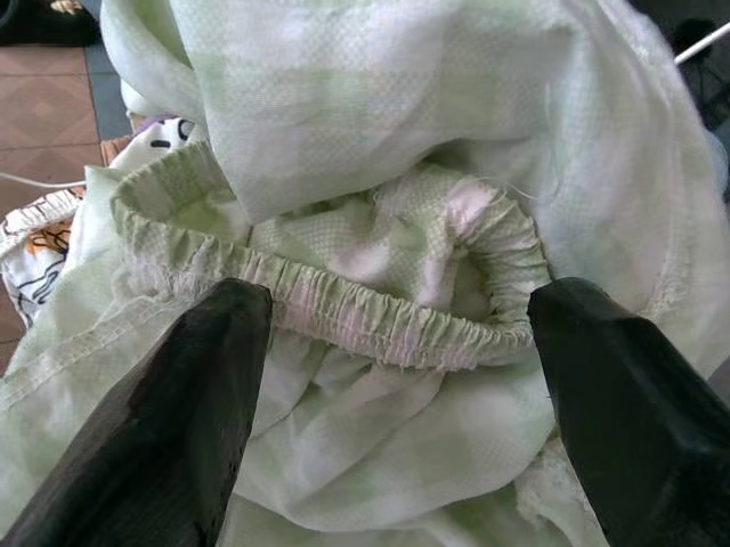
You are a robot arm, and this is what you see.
camera to point x=302, y=385 distance pls
I need it in mm. Answer: approx. 111 mm
Tell me the distance between point x=191, y=261 and point x=235, y=326. I need it in mm. Answer: approx. 26 mm
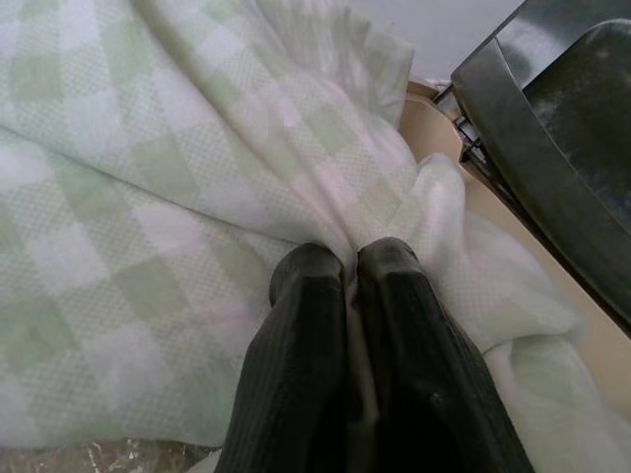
camera to point x=17, y=237 distance pls
I need it in mm. Answer: approx. 81 mm
Tell me the distance between point x=312, y=93 and the dark raised lid @ x=552, y=128. I need it in mm. Answer: approx. 276 mm
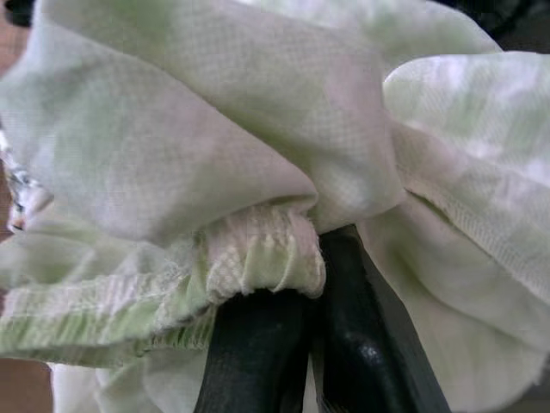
camera to the pale green garment @ x=215, y=146 distance pls
I need it in mm. Answer: approx. 57 mm
Tell me the distance between point x=494, y=302 and the pale green garment @ x=215, y=146. I need it in mm. Answer: approx. 96 mm
